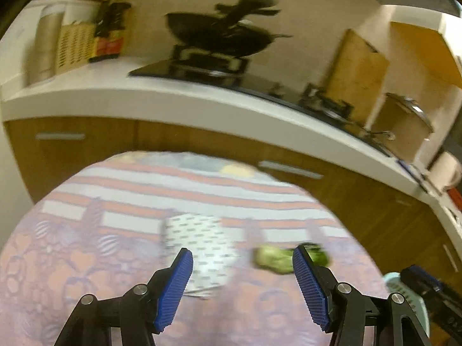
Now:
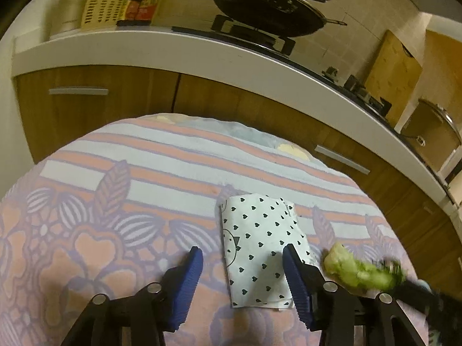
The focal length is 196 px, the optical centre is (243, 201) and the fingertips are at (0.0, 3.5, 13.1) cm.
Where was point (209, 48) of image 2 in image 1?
[155, 96]
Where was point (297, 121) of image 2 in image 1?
[242, 144]
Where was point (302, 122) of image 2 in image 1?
[246, 144]
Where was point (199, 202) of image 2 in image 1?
[150, 223]
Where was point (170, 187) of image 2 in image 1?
[130, 214]
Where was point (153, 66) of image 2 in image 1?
[116, 116]
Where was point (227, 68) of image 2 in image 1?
[172, 110]
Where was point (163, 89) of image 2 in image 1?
[127, 131]
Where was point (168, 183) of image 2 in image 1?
[129, 211]
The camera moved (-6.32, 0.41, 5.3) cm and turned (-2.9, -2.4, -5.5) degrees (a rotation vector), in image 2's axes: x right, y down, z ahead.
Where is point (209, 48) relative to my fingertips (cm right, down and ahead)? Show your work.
Same point in image 1: (155, 96)
Lens distortion: too large to triangulate
Estimated depth ≈ 17.3 cm
Right of the camera ≈ -4.0 cm
Down from the camera ≈ -17.9 cm
Offset = (right, down, depth) - fingertips = (-4.0, -17.9, 17.3) - (0.0, 3.5, 13.1) = (-4.0, -21.4, 4.2) cm
Is that point where the fingertips would close? no
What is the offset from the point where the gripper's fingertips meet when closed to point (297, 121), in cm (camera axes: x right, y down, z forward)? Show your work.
Same point in image 1: (242, 144)
Lens distortion: too large to triangulate
Estimated depth ≈ 26.4 cm
Right of the camera ≈ 8.0 cm
Down from the camera ≈ -11.9 cm
Offset = (right, down, depth) - fingertips = (8.0, -11.9, 26.4) - (0.0, 3.5, 13.1) = (8.0, -15.4, 13.3) cm
Is that point where the fingertips would close? no
